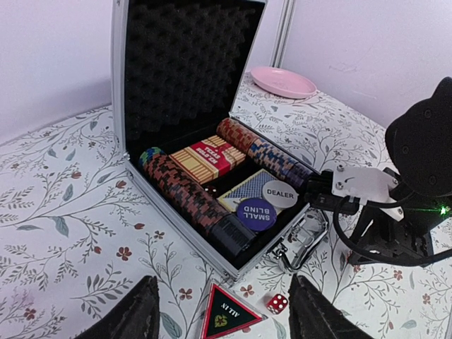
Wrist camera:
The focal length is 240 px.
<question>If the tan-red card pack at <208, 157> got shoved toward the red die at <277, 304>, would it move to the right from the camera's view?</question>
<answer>Yes.</answer>
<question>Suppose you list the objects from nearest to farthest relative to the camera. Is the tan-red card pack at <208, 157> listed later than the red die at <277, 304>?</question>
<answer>Yes.</answer>
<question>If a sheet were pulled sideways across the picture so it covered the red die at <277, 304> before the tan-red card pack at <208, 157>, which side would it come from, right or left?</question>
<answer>Right.</answer>
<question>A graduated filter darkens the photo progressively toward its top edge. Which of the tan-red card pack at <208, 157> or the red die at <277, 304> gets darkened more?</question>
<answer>The tan-red card pack.</answer>
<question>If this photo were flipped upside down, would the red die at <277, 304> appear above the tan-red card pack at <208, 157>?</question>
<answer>Yes.</answer>
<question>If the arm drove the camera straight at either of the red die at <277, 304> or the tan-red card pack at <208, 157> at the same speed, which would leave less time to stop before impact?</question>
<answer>The red die.</answer>
